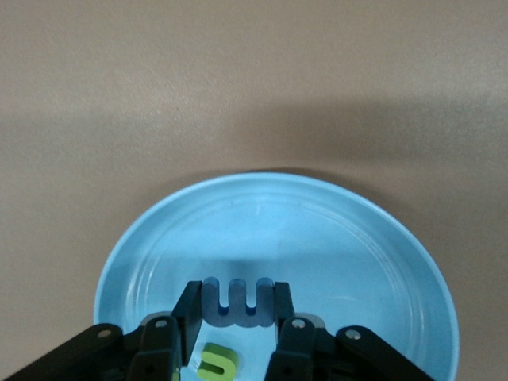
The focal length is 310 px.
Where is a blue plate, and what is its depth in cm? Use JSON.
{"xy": [355, 267], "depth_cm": 17.4}
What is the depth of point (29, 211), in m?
0.194
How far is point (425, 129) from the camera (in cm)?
16.1
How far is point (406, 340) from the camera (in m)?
0.176
